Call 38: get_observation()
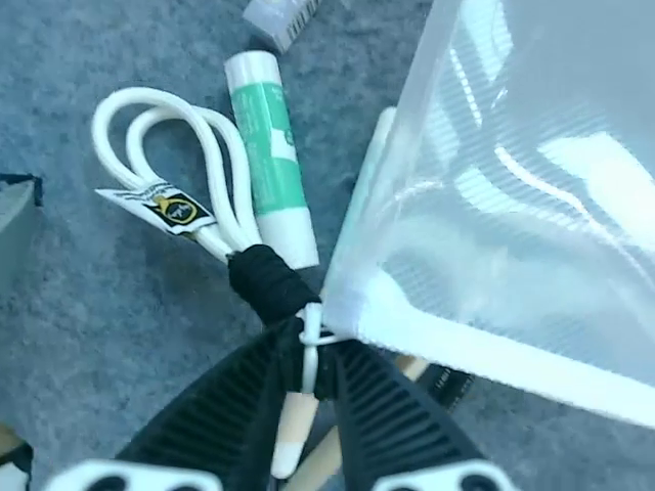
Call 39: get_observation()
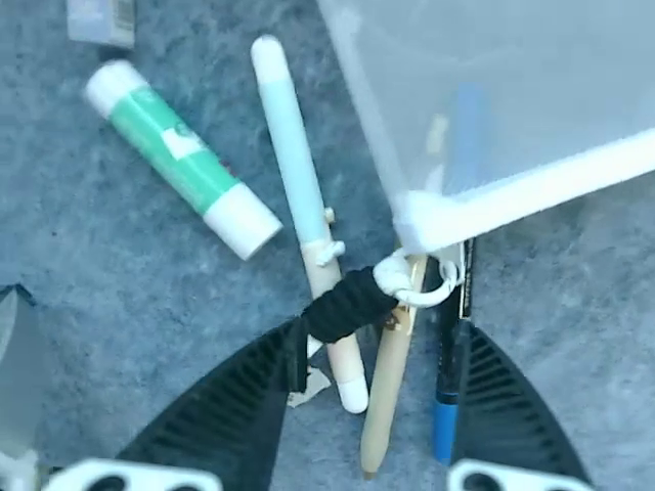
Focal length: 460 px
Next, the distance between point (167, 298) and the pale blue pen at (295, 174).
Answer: 0.08m
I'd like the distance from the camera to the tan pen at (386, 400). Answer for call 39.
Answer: 0.18m
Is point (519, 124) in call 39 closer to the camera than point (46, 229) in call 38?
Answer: Yep
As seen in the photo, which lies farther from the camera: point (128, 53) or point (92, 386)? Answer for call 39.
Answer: Point (92, 386)
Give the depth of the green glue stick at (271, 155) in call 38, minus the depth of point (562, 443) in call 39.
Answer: 0.09m
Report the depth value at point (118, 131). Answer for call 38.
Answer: 0.19m
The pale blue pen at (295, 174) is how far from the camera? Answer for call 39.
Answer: 0.16m
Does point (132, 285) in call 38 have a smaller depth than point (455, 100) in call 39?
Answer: Nope
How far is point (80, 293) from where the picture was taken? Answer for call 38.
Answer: 0.19m
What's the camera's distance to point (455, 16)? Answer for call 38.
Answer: 0.17m
